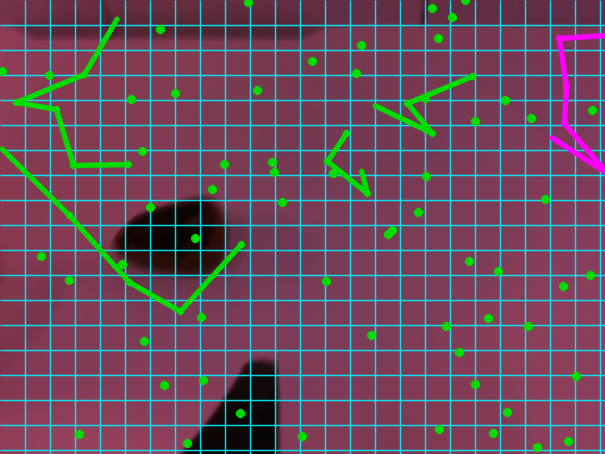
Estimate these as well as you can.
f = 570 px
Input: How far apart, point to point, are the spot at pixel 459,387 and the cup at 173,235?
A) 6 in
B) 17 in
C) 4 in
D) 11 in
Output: D) 11 in
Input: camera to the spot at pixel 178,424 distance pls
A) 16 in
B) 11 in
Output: A) 16 in
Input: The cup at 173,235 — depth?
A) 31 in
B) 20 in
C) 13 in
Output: B) 20 in
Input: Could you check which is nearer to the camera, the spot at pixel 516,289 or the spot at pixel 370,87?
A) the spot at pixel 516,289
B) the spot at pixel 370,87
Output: A) the spot at pixel 516,289
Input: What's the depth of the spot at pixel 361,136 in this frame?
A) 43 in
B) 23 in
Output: B) 23 in
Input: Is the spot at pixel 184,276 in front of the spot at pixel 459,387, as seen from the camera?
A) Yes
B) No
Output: B) No
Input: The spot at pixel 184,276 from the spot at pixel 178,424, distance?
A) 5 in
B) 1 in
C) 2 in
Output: A) 5 in
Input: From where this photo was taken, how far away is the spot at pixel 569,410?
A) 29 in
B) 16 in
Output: B) 16 in
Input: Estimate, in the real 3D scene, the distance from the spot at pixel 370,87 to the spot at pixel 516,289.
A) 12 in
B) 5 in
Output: A) 12 in
